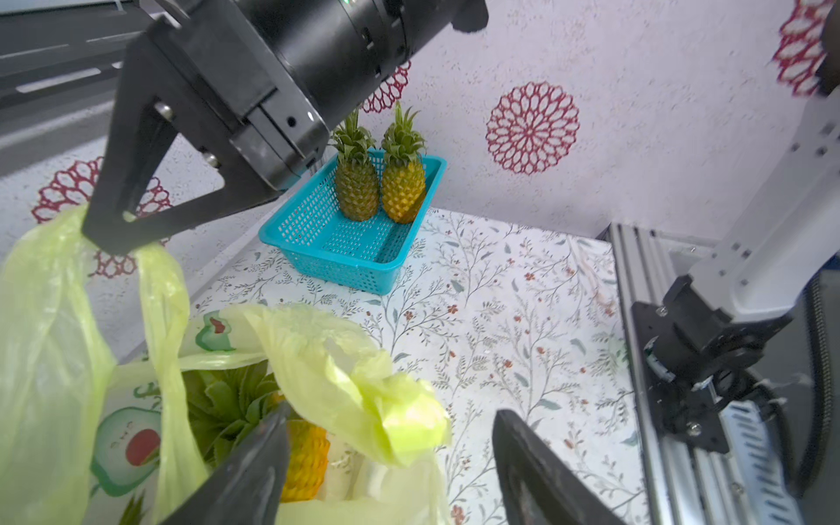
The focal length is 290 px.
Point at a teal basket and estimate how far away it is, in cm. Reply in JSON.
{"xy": [345, 243], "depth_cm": 62.6}
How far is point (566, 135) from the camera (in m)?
0.572
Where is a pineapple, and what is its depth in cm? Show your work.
Position in the image: (404, 176)
Edge pixels: (384, 162), (421, 162)
Span in the image = 421 - 384 = 37 px
True span ≈ 7.3 cm
Depth = focal length * true span / span in the image = 290 * 7.3 / 37 = 57.2 cm
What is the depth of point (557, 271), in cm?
55.0
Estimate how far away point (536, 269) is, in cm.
55.7
